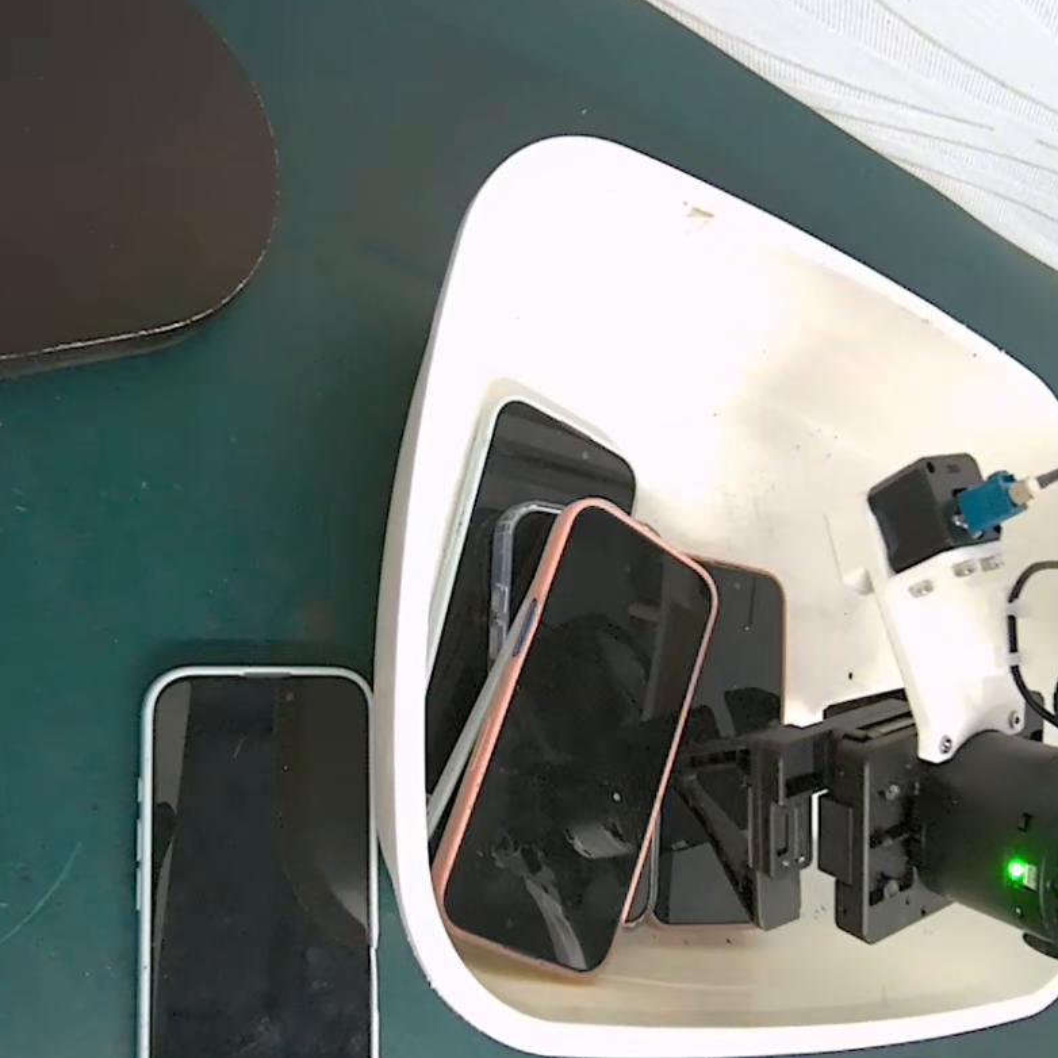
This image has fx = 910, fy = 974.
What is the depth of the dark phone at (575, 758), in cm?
30.0
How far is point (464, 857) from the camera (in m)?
0.29
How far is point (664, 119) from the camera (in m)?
0.42
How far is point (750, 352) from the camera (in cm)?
40.3
